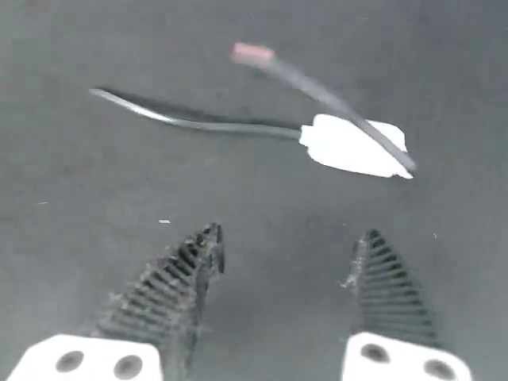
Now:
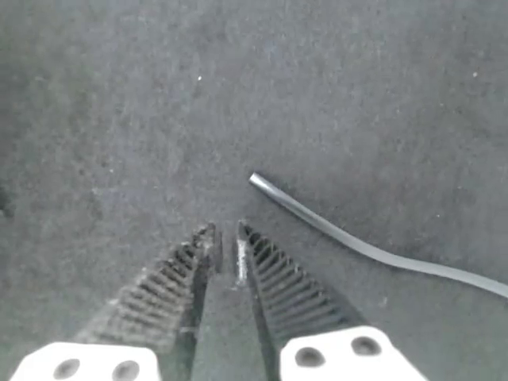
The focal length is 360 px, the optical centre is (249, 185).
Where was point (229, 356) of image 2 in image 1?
[122, 207]
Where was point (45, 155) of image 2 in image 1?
out of view
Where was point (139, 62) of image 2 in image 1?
out of view
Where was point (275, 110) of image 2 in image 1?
[90, 39]
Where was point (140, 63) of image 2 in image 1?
out of view
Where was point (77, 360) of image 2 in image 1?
on the gripper
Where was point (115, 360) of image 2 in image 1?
on the gripper
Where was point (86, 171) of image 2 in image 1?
out of view
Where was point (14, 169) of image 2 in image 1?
out of view
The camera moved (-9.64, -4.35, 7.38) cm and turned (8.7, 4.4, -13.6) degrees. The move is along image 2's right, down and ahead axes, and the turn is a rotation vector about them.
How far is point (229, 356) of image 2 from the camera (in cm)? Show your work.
Same point in image 1: (122, 207)
Lens distortion: small
Without the rotation = (122, 207) rotated by (-8.7, -4.4, 13.6) degrees = (80, 228)
Shift in x = 80 − 229 = -149 px
Pixels from centre = 80 − 249 = -169 px
Depth = (focal length × move right − pixels from centre × move ahead) / shift = (360 × (-9.64) − (-169) × 7.38) / (-149) = (-3470.4 − (-1247.22)) / (-149) = -2223.18 / (-149) = 14.9 cm
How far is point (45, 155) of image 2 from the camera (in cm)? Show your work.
Same point in image 1: out of view, so can't triangulate
Depth ≈ 13.0 cm
